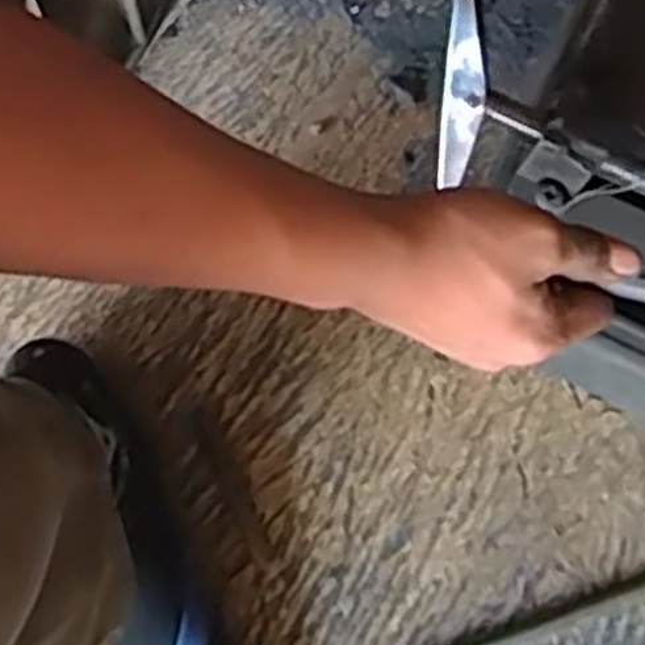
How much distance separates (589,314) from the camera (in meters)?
0.440

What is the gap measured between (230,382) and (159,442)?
54mm

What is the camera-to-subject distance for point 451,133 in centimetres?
56.6

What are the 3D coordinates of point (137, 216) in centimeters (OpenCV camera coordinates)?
(-5.3, -3.1, 30.0)

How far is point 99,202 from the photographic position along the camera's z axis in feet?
0.942

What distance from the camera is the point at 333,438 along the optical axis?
0.637 meters

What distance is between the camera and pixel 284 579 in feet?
2.051

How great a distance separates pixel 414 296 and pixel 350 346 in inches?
9.32

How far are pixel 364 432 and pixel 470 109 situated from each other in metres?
0.202

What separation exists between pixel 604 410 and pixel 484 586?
0.123 meters

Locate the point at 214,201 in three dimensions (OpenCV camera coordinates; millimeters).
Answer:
(-33, -38, 322)

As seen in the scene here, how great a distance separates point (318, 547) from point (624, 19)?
13.87 inches

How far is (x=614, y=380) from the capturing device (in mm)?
602

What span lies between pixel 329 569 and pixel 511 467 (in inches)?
4.75

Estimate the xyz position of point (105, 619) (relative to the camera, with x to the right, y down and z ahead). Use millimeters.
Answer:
(-92, 123, 464)

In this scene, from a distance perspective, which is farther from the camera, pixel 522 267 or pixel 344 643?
pixel 344 643

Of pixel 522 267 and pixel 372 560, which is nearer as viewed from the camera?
pixel 522 267

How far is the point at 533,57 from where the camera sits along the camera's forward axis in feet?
2.200

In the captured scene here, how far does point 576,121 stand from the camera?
522 millimetres

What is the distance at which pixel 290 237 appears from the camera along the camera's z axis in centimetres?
35.1
